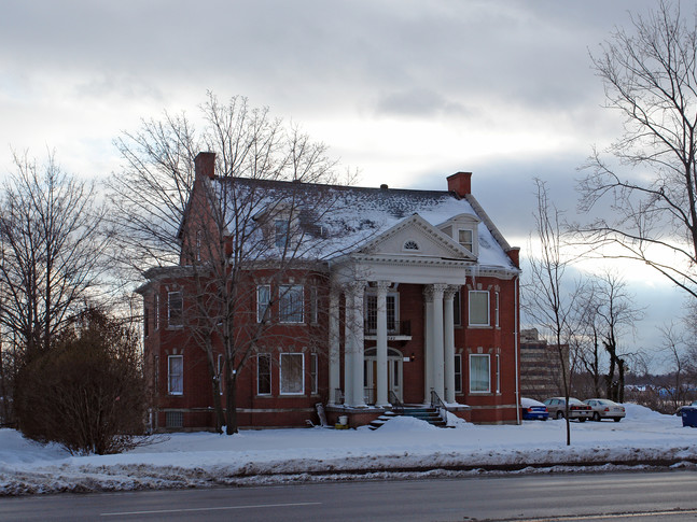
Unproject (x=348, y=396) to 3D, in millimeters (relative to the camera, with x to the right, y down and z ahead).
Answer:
(0, 5641, 33875)

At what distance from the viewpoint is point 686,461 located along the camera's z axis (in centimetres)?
2120

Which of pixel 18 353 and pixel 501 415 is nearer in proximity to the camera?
pixel 18 353

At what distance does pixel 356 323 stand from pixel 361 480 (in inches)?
532

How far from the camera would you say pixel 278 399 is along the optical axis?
34.0 metres

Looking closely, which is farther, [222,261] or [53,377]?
[222,261]

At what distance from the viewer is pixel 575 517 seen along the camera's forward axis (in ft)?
36.8

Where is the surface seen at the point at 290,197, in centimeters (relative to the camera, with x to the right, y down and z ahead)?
(-207, -226, 2894)

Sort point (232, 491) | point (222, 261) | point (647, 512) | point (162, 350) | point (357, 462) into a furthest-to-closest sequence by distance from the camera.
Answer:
point (162, 350) > point (222, 261) > point (357, 462) > point (232, 491) > point (647, 512)

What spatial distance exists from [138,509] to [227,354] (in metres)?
15.0

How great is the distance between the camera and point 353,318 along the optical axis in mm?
30734

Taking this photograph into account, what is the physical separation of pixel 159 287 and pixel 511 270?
52.9ft

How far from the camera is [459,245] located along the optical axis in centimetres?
3465

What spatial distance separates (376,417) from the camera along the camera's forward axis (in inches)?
1294

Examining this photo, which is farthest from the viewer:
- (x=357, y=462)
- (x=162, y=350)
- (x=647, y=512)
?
(x=162, y=350)

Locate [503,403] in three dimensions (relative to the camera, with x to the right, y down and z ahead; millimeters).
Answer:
(7215, 6613, 37901)

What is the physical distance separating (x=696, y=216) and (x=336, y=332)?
47.4 ft

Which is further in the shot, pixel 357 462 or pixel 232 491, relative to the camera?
pixel 357 462

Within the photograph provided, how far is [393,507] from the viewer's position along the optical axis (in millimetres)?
12390

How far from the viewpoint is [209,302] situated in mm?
30519

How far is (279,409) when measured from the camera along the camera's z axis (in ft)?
111

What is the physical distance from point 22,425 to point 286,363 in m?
12.8

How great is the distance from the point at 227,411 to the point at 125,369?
25.0 ft
